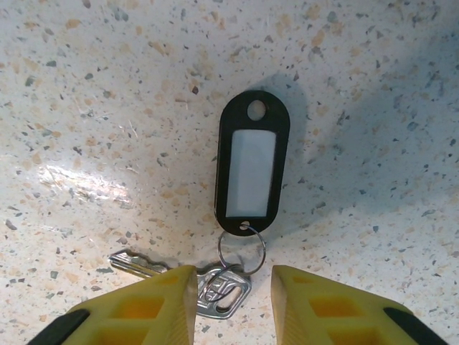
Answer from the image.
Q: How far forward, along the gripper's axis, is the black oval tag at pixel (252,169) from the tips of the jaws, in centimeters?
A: Along where the gripper points, the separation between its tips and the black oval tag at pixel (252,169) is 1.7 cm.
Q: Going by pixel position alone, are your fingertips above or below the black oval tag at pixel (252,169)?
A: In the 2D image, the fingertips are below the black oval tag at pixel (252,169).
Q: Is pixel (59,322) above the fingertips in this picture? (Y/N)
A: N.
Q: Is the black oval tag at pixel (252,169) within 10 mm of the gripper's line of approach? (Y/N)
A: N
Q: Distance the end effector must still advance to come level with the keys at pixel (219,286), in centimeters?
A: The fingertips would come level with the keys at pixel (219,286) after a forward move of 1.1 cm.
